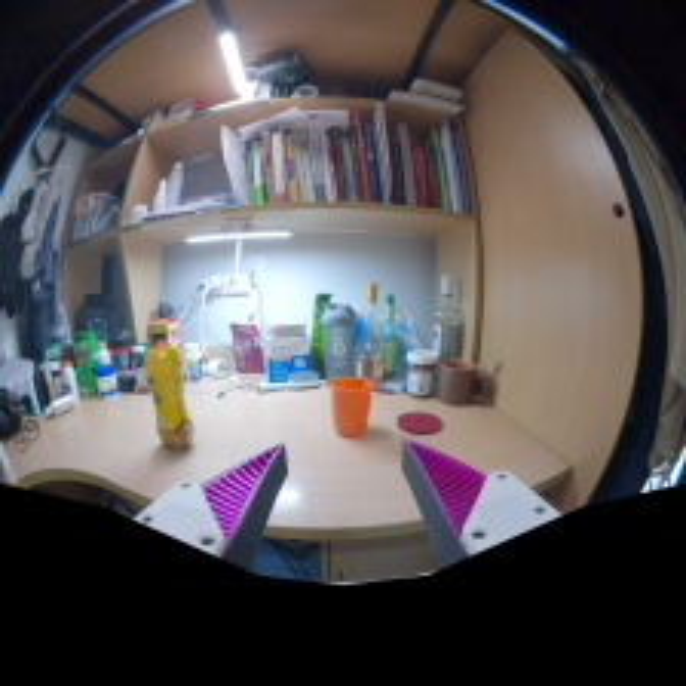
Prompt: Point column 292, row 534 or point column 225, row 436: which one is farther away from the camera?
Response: point column 225, row 436

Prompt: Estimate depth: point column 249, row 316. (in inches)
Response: 37.6 inches

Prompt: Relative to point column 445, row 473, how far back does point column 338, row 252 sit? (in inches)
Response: 33.4 inches

